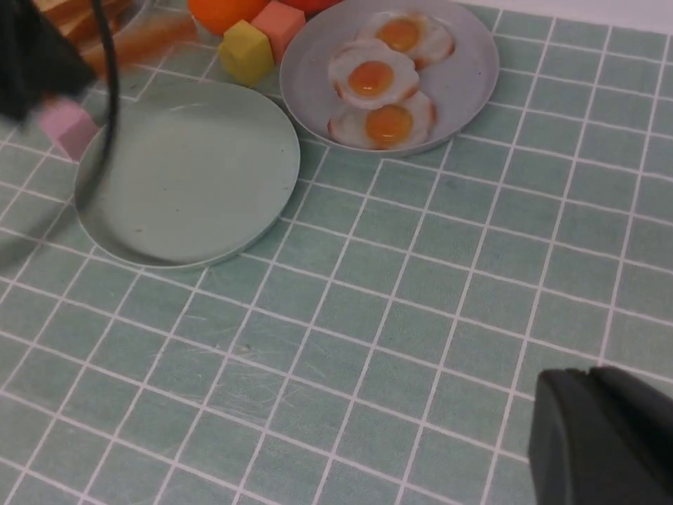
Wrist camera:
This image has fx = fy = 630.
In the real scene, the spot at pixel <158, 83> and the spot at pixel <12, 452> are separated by 0.34 m, point to point.
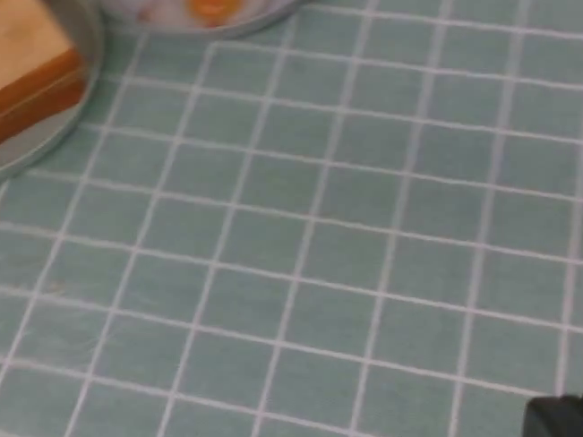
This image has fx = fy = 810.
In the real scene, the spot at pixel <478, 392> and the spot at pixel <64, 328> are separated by 0.23 m, point to point.
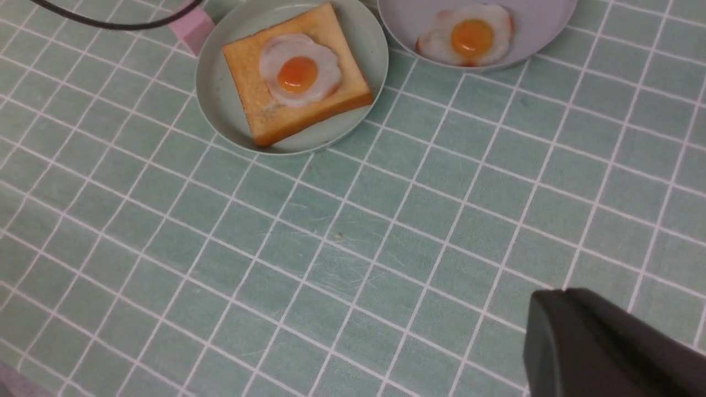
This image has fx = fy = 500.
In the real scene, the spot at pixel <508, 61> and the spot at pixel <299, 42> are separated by 0.19 m, point to point.
